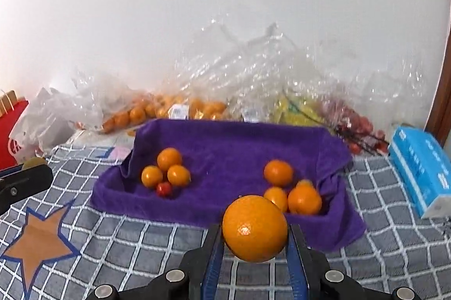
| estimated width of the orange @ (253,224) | 1.3 in |
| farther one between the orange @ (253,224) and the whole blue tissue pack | The whole blue tissue pack |
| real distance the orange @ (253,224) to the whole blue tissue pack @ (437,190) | 11.6 in |
